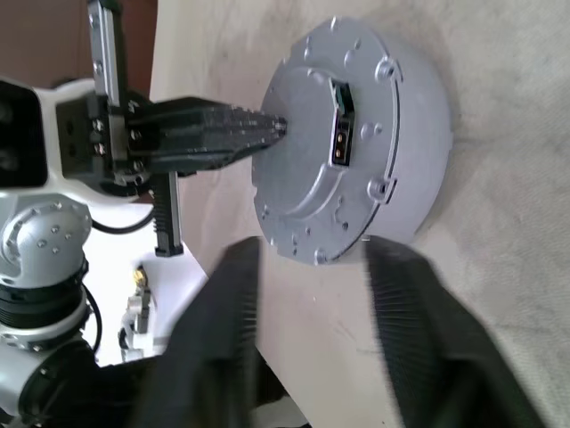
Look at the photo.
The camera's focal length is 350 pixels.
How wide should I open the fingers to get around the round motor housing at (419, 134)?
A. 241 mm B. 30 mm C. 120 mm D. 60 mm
D.
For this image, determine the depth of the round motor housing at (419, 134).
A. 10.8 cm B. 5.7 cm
A.
